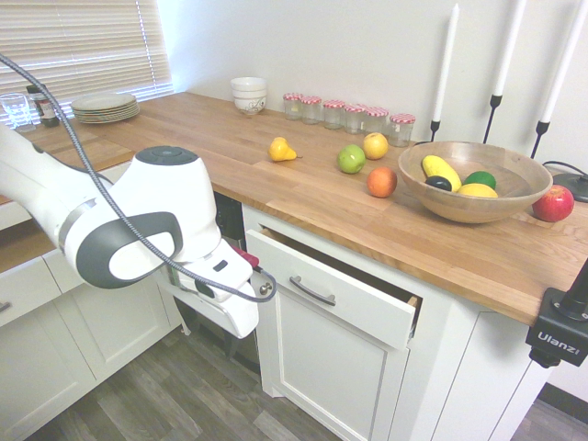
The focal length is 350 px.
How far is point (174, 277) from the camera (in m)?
0.466
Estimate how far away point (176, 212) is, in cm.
40.4
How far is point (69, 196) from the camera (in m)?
0.396
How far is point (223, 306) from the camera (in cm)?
45.5
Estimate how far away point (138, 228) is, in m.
0.365
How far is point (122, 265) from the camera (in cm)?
36.6
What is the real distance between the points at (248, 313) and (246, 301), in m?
0.019
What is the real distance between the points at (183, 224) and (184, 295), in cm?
16.6
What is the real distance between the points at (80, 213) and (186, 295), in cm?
21.2
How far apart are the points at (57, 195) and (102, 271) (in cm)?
12.1
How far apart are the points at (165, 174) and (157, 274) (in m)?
0.238
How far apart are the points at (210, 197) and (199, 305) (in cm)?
17.6
